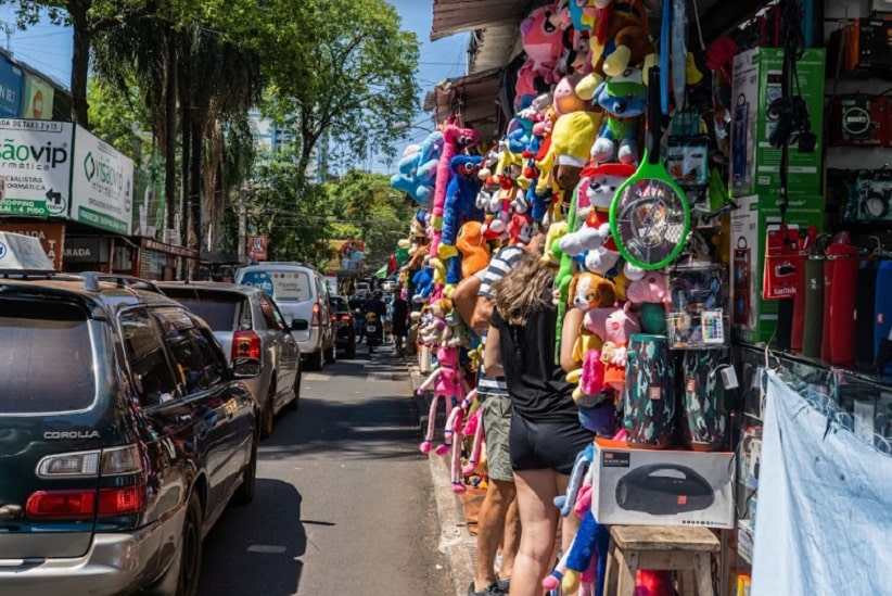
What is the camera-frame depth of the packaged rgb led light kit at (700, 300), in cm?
359.0
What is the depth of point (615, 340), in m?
3.89
